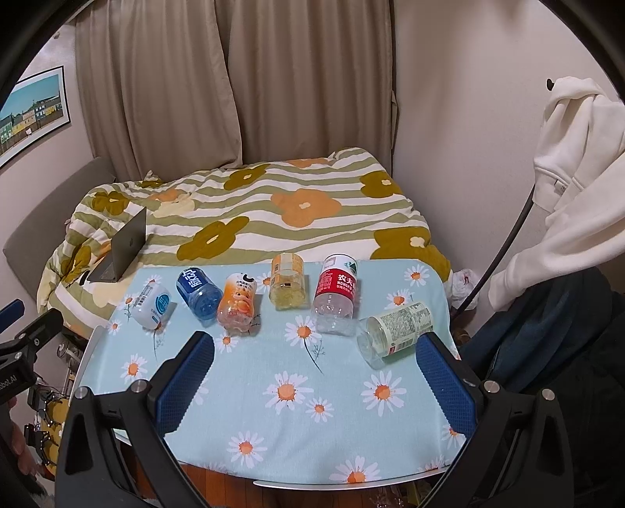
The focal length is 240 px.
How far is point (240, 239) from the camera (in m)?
0.810
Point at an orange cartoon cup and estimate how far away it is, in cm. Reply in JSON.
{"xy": [235, 311], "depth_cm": 34.5}
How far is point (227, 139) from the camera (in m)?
1.283
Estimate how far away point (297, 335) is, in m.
0.374
